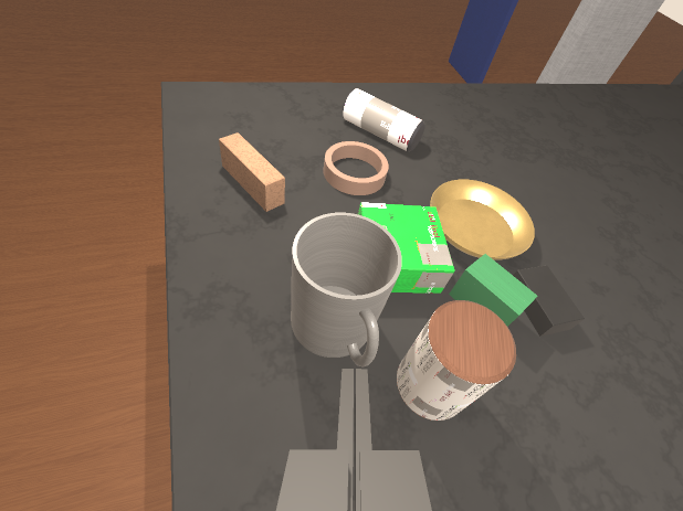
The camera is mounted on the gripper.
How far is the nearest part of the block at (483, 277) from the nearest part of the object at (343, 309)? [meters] 0.104
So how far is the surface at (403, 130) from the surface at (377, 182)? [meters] 0.116
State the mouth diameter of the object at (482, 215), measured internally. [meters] 0.146
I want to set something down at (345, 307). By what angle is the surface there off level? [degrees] 89
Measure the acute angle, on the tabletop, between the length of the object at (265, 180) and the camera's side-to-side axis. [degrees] 49
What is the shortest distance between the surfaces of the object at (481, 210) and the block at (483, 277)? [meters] 0.019
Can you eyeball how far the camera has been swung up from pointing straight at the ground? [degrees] 39
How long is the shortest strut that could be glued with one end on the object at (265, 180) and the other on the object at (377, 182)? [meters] 0.079
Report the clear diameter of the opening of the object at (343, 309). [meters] 0.088
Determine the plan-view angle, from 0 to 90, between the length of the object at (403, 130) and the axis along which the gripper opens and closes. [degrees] 32
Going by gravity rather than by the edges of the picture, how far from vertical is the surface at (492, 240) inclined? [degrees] 90
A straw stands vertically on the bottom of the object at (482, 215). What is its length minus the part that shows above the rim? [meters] 0.023
